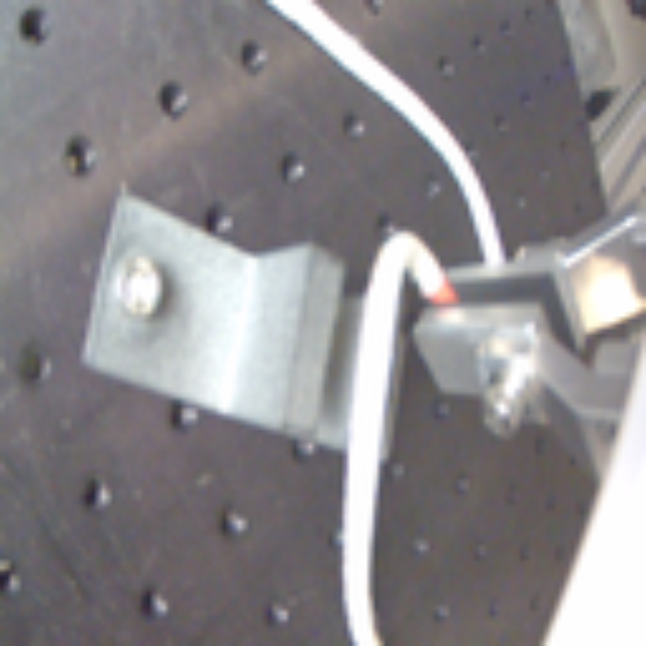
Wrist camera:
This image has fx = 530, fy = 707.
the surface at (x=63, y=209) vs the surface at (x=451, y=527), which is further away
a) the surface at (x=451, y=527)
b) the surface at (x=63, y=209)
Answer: a
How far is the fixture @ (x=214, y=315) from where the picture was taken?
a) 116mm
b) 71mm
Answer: a
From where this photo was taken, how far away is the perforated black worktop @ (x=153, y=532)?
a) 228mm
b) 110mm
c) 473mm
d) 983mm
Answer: b
